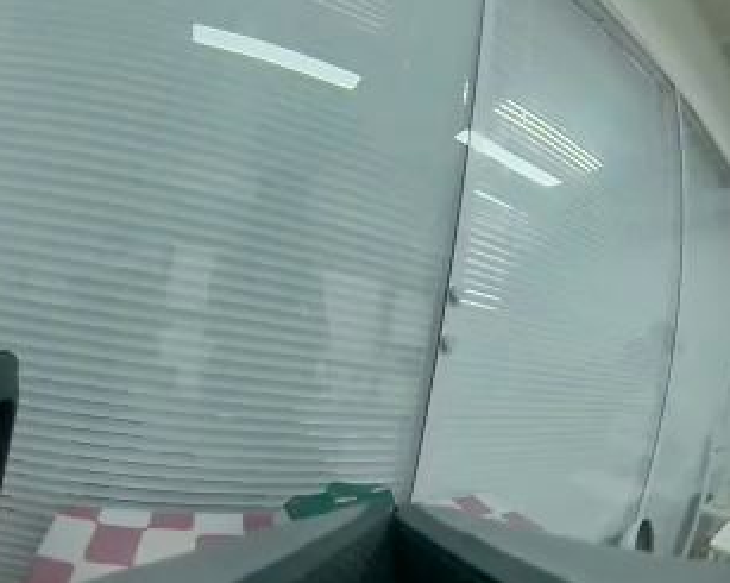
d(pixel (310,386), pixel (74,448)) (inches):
15.2
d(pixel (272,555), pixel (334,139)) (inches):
24.7
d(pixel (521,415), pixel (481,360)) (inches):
7.7
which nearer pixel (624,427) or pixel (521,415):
pixel (521,415)
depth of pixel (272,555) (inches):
2.7
